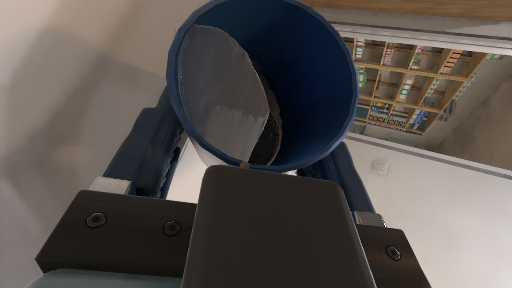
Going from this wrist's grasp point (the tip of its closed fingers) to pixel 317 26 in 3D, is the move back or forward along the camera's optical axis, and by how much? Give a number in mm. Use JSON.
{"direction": "back", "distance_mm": 48}

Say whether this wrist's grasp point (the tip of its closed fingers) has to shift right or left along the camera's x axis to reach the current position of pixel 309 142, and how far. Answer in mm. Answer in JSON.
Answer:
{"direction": "right", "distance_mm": 31}

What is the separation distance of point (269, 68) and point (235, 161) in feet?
0.27

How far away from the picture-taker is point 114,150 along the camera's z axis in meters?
0.20

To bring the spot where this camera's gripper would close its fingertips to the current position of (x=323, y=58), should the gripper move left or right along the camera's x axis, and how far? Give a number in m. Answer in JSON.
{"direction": "right", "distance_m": 0.036}

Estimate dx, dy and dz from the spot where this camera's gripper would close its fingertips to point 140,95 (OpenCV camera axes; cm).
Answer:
(-8.5, -2.1, 5.1)

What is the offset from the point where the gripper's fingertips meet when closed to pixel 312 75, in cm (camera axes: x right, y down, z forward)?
(3.4, -1.7, -2.8)

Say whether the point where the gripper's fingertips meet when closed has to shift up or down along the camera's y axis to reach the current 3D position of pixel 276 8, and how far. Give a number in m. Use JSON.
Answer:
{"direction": "up", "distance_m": 0.039}

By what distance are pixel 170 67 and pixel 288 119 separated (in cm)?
9.4

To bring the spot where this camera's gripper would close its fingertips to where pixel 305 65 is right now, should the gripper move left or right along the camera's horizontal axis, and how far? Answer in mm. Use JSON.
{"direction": "right", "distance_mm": 30}

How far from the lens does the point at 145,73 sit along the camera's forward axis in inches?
8.36

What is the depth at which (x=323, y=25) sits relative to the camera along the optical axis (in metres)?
0.11

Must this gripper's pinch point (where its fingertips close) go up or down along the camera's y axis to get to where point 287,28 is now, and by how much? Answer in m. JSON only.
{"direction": "up", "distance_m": 0.035}

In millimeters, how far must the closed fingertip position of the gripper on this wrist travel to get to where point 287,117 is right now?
29

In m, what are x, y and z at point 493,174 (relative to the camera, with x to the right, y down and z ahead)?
(1.466, 0.188, 1.635)

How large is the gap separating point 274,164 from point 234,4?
8.8 cm

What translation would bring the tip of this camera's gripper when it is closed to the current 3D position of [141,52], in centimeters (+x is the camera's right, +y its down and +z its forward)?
(-8.7, -5.8, 5.8)

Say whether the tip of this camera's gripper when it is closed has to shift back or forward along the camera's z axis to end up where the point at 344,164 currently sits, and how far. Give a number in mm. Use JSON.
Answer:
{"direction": "back", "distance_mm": 40}

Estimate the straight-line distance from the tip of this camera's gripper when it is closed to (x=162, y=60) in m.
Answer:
0.10

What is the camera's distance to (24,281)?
5.40 inches
